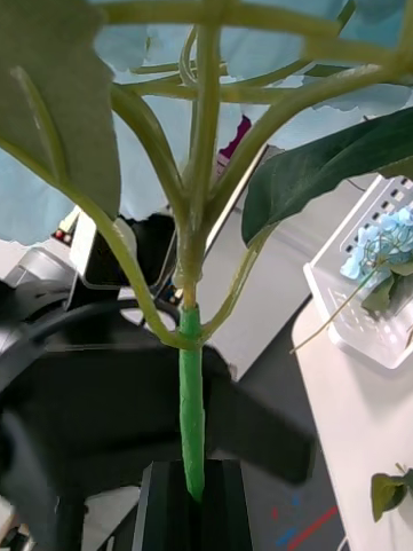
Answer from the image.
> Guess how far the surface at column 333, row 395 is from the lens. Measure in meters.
0.803 m
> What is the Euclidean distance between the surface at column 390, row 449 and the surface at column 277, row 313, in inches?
83.2 in
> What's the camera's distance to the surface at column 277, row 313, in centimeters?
273.9 cm
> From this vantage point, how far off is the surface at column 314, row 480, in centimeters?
194.6 cm
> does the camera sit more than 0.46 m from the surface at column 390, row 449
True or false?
true
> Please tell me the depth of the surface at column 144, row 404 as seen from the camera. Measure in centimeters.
19.2 cm
